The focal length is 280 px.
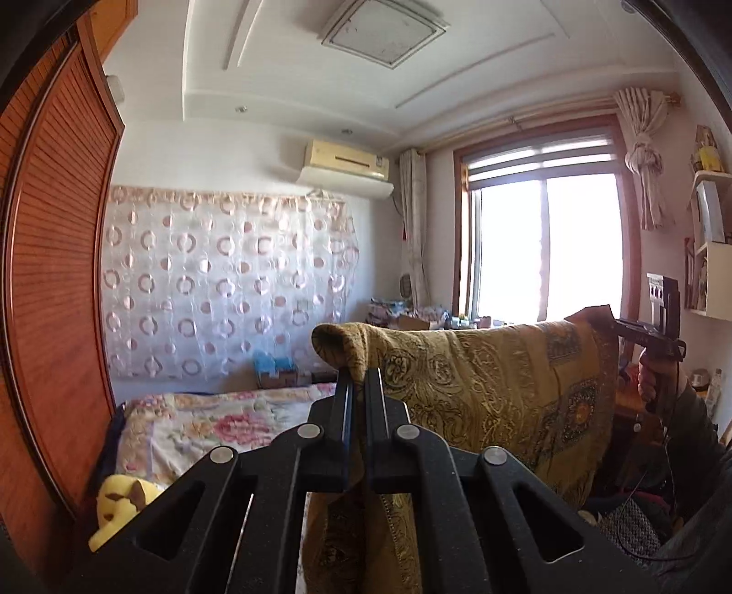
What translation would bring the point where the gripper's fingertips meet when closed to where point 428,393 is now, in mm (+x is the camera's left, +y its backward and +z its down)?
(-39, -20, 13)

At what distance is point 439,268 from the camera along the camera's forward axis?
2.306m

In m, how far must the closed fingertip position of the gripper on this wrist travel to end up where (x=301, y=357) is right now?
2.219

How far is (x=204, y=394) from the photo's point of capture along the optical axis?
4.493 ft

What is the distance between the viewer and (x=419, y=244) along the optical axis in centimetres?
236.3

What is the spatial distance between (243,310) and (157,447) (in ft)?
4.378

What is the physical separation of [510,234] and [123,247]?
9.201 feet

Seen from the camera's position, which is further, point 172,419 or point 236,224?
point 236,224

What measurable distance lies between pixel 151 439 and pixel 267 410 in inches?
24.24

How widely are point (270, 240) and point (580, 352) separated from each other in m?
2.137

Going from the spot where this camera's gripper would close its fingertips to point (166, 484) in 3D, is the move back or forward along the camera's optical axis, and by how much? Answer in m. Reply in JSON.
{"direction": "forward", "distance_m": 0.471}

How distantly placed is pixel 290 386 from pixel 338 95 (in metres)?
2.148

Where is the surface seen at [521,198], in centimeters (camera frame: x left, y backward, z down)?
(-119.2, -172.9, -79.9)

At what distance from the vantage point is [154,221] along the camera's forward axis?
1553mm

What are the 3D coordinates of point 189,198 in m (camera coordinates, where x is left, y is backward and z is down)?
(1.227, -1.675, -0.789)

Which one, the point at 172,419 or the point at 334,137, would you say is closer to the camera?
the point at 172,419

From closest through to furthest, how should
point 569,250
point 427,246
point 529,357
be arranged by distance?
point 529,357 → point 569,250 → point 427,246

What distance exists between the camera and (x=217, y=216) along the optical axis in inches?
71.34

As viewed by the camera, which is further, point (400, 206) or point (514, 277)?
point (400, 206)

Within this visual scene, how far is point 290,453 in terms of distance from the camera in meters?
0.066

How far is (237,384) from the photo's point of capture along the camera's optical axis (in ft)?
6.612

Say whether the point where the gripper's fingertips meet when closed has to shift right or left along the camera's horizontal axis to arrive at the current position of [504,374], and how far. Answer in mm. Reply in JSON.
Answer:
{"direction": "right", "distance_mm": 94}

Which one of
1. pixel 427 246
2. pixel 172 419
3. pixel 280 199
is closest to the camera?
pixel 172 419

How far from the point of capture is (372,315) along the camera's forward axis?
251.1 centimetres

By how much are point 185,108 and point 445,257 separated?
243.6cm

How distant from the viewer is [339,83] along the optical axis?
145.6cm

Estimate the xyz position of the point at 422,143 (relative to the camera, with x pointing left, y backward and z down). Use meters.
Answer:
(-0.573, -2.220, -1.487)
